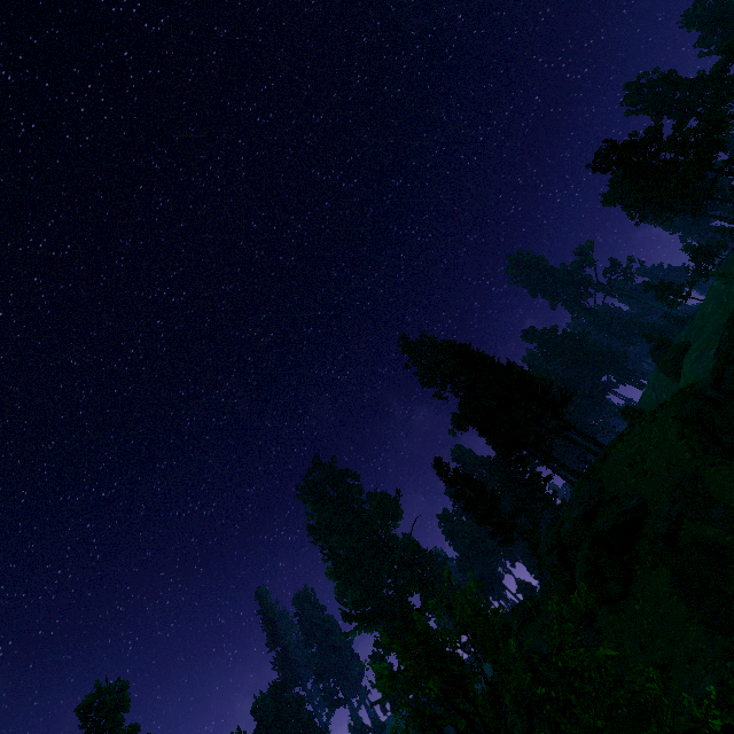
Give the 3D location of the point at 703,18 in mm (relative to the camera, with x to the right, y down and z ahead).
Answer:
(72229, -74689, 78750)

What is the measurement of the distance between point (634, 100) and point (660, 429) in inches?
3379

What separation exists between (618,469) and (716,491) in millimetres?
5681

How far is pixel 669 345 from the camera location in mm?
69125

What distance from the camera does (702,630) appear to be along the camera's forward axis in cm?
1609

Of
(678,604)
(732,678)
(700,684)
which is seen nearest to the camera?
(732,678)

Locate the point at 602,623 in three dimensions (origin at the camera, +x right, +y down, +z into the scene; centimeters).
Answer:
(1542, 1677, 2402)

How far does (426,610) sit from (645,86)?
371 feet

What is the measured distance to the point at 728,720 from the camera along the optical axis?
640cm

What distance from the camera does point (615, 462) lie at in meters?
23.4

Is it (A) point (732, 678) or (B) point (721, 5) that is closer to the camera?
(A) point (732, 678)

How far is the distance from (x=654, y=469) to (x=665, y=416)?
137 inches

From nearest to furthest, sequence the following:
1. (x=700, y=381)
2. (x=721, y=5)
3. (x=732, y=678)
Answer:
(x=732, y=678) < (x=700, y=381) < (x=721, y=5)

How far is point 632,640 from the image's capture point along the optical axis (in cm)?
2078

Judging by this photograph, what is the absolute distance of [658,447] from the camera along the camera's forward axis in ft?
67.8

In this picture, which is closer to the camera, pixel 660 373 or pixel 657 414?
pixel 657 414

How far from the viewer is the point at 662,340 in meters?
70.1

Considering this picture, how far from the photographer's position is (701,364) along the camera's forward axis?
1996 inches

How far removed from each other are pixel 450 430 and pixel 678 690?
160 ft

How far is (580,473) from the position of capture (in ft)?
161

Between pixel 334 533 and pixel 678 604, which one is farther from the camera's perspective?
pixel 334 533

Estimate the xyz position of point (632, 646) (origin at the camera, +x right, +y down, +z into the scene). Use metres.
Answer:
(15.07, 15.85, 20.83)

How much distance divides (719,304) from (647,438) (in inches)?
2122
